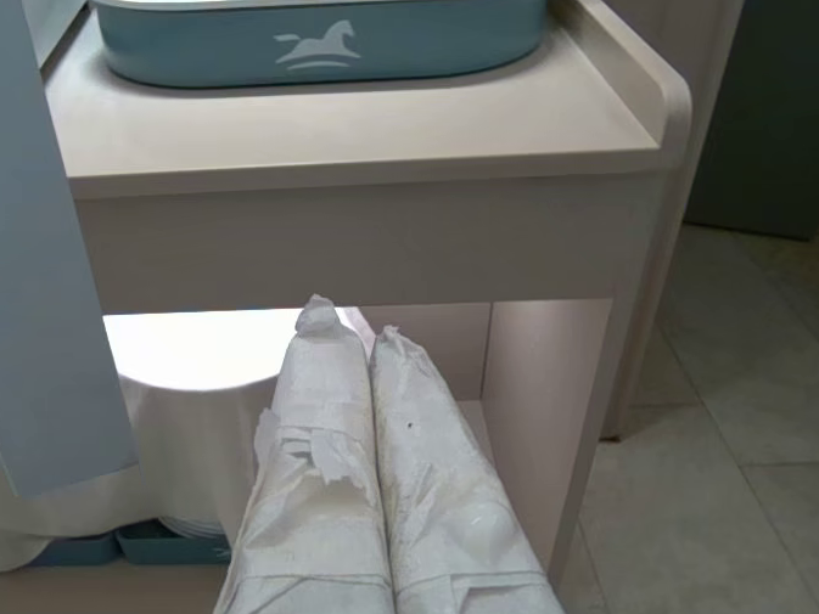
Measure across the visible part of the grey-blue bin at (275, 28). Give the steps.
Physical span ≈ 31.3 cm
Opposite edges: (100, 28), (543, 28)
Apparent span = 543 - 100 = 443 px
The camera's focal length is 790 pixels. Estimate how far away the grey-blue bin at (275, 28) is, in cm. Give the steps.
Depth = focal length * physical span / apparent span = 790 * 31.3 / 443 = 55.8 cm
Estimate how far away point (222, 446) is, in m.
0.711
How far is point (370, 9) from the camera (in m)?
0.517
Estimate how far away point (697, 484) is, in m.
1.398
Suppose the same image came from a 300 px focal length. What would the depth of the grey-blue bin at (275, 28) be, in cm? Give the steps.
Depth = focal length * physical span / apparent span = 300 * 31.3 / 443 = 21.2 cm
